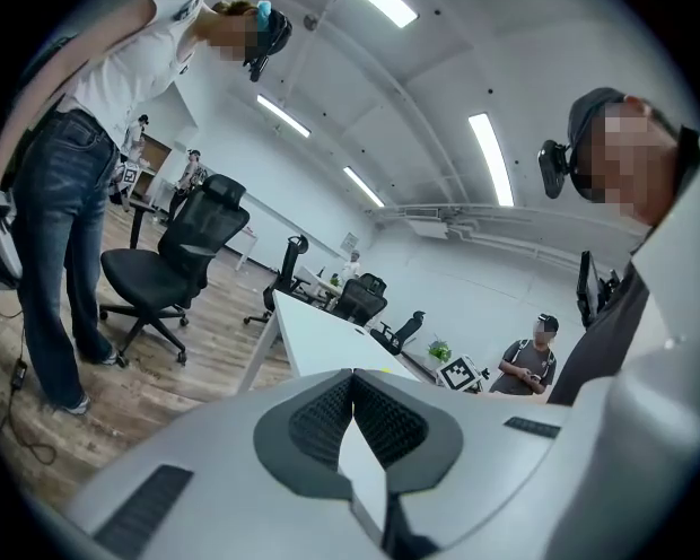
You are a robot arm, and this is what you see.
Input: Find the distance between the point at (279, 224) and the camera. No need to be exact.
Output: Approx. 4.17 m
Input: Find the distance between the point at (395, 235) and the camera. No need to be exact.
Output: Approx. 4.86 m
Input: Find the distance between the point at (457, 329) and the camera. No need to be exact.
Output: Approx. 2.59 m
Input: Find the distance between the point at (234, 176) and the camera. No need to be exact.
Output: Approx. 3.32 m
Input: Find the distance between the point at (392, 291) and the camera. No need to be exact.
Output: Approx. 4.01 m
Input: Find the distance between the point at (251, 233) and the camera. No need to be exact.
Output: Approx. 2.95 m
